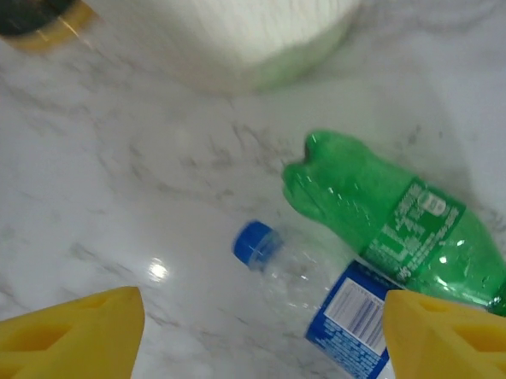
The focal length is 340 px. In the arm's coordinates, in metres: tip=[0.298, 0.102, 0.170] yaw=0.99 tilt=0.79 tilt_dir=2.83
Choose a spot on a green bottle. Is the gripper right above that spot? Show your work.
Green bottle: at (420, 236)
Going straight down, the gripper lands at: (322, 297)
Offset right in the image ~ 0.058 m
Offset up in the image ~ 0.031 m
Image right, in the arm's axes = (cos(yaw), sin(yaw)) = (cos(0.99), sin(0.99)) = (0.549, 0.836)
Image up, in the arm's axes = (-sin(yaw), cos(yaw)) = (-0.836, 0.549)
Move = offset right * image right + offset up * image up = 0.058 * (0.549, 0.836) + 0.031 * (-0.836, 0.549) = (0.006, 0.066) m
New position = tip + move = (0.298, 0.102) + (0.006, 0.066) = (0.304, 0.168) m
Distance to move = sqrt(0.006**2 + 0.066**2) = 0.066 m
Lined up (within 0.02 m)? 0.066 >= 0.02, so no
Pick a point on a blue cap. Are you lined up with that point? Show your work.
Blue cap: at (247, 246)
Going straight down, the gripper lands at: (322, 297)
Offset right in the image ~ -0.044 m
Offset up in the image ~ 0.032 m
Image right, in the arm's axes = (cos(yaw), sin(yaw)) = (cos(0.99), sin(0.99)) = (0.549, 0.836)
Image up, in the arm's axes = (-sin(yaw), cos(yaw)) = (-0.836, 0.549)
Move = offset right * image right + offset up * image up = -0.044 * (0.549, 0.836) + 0.032 * (-0.836, 0.549) = (-0.051, -0.019) m
New position = tip + move = (0.298, 0.102) + (-0.051, -0.019) = (0.247, 0.083) m
Distance to move = sqrt((-0.051)**2 + (-0.019)**2) = 0.054 m
Lined up (within 0.02 m)? 0.054 >= 0.02, so no
